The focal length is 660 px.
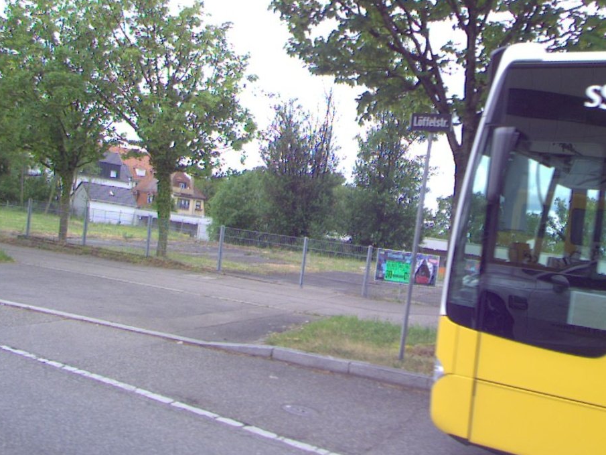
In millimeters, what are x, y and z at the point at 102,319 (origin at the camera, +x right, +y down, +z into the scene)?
(-2771, 1237, 9430)

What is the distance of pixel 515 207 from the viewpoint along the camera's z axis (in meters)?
4.24

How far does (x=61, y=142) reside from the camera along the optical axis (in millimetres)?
21319

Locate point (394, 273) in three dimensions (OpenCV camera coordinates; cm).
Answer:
(206, 99, 1469)

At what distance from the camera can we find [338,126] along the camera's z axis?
44829 mm

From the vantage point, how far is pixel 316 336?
8.99 m

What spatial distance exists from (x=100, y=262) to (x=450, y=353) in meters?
14.4

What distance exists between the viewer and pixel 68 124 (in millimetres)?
19979

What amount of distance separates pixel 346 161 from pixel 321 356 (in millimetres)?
37475

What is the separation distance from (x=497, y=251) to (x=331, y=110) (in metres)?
42.1

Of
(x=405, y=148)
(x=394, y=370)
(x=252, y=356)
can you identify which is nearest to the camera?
(x=394, y=370)

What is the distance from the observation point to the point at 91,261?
17526 mm

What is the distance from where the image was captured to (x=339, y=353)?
7.86 metres

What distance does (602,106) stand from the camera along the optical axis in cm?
394

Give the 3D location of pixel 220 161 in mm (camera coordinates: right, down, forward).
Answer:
(-2300, -1802, 19217)

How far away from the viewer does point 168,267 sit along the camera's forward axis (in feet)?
56.8

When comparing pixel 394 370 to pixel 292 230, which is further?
pixel 292 230

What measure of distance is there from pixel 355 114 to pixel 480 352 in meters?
5.45

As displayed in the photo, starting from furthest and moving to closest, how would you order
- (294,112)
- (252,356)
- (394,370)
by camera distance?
(294,112), (252,356), (394,370)

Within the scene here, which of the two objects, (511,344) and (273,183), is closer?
(511,344)

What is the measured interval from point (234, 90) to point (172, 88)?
6.77 feet

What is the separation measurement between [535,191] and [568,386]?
1212mm

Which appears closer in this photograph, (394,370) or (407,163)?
(394,370)
